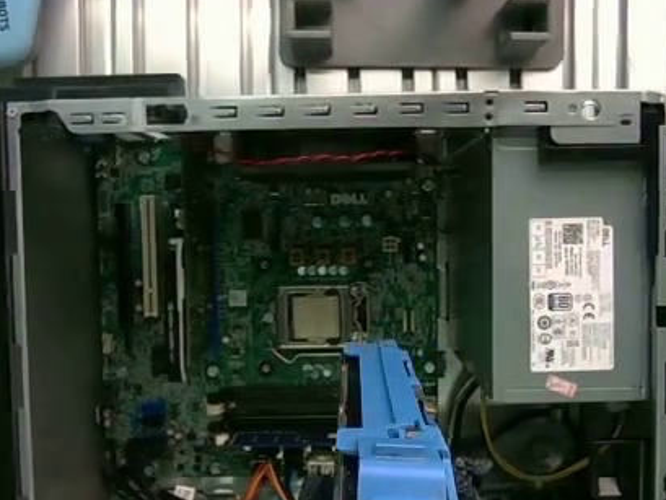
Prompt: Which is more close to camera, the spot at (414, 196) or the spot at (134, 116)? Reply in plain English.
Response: The nearer one is the spot at (134, 116).

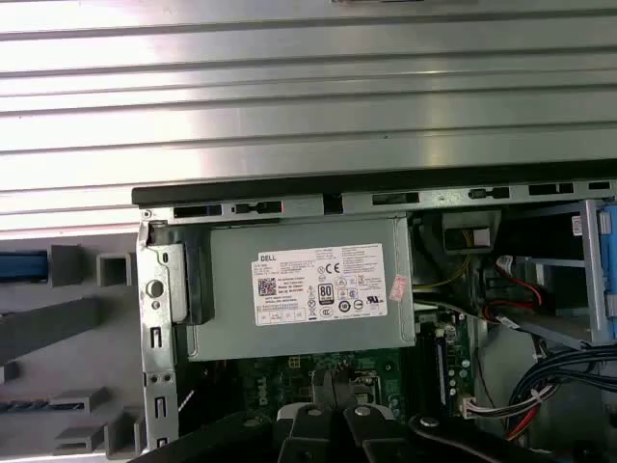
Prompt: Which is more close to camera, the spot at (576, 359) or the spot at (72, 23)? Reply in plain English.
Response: The nearer one is the spot at (576, 359).

